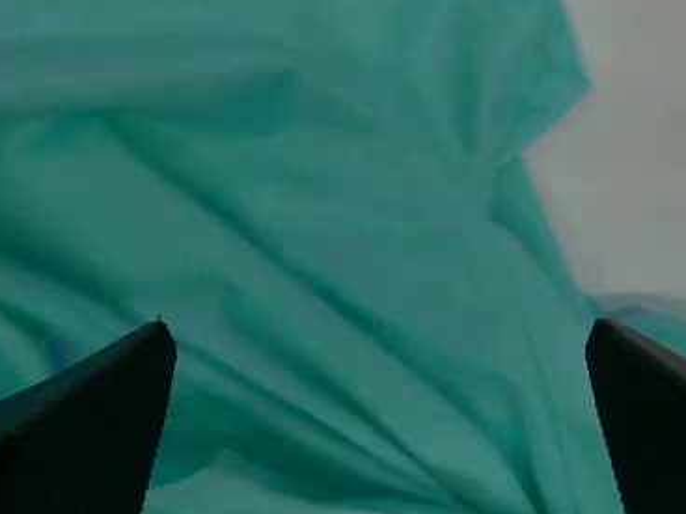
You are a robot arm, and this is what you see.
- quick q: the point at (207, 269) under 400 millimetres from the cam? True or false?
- true
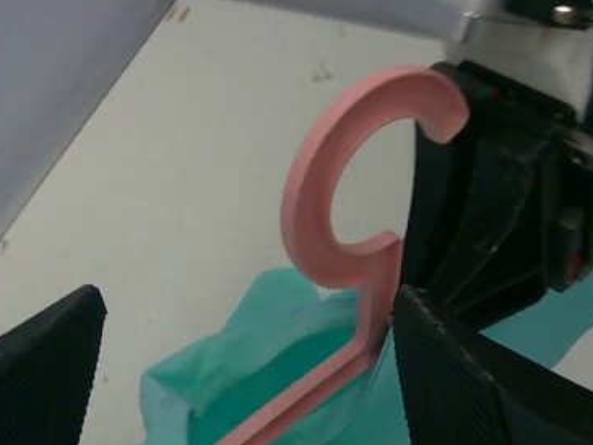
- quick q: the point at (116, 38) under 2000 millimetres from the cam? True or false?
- true
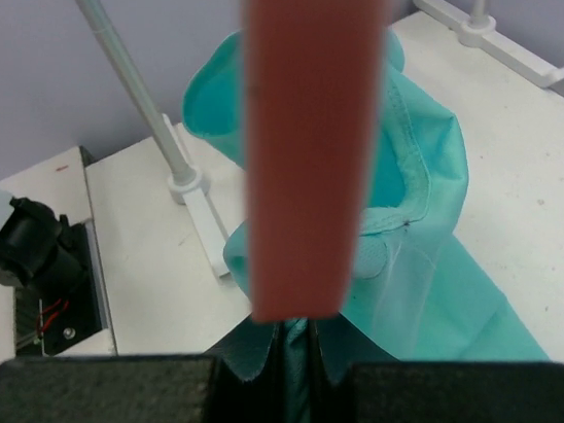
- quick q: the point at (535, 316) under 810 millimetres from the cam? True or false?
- true
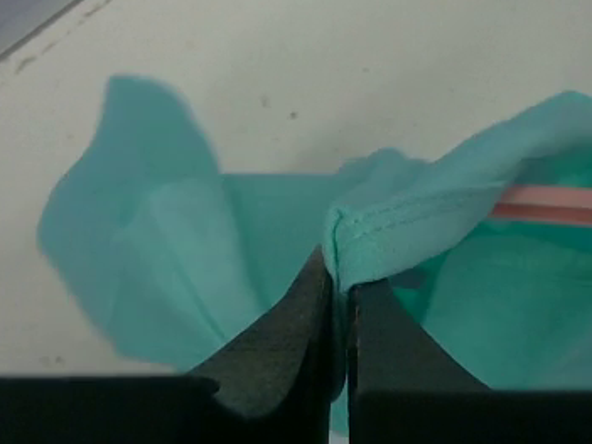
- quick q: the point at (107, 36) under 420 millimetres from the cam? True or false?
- false
